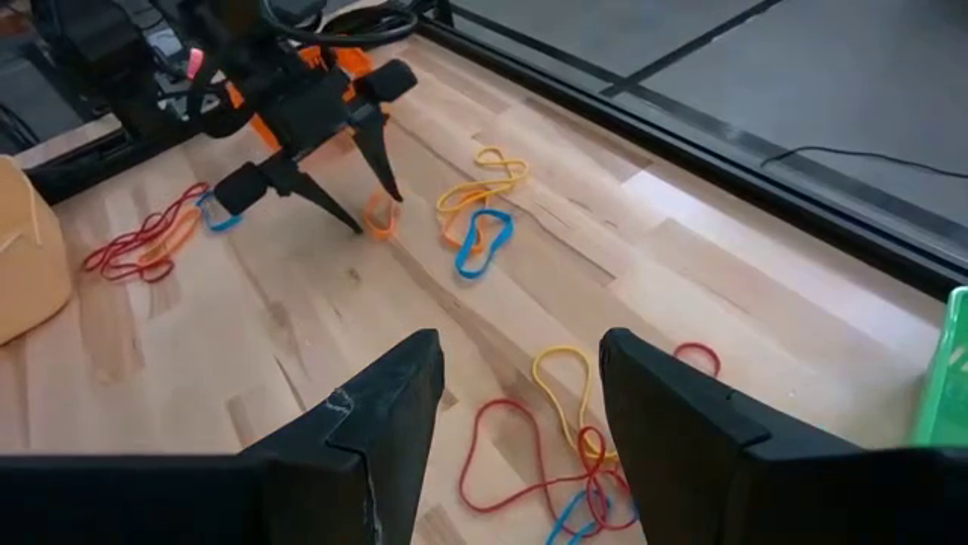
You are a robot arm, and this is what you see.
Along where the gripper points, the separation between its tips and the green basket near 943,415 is 9.2 cm.
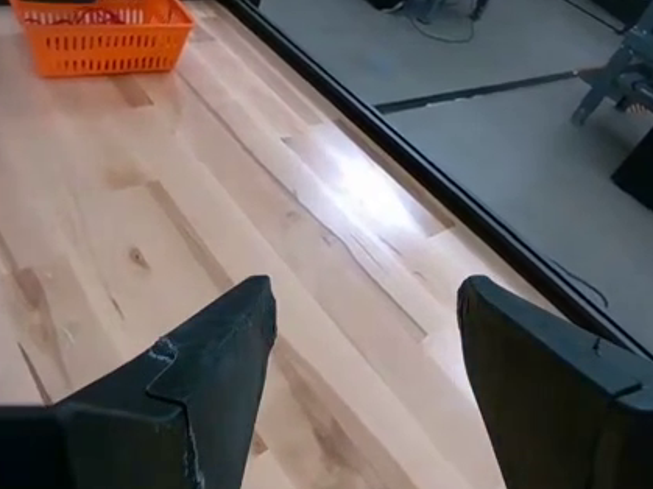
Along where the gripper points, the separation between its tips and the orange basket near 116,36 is 38.6 cm.
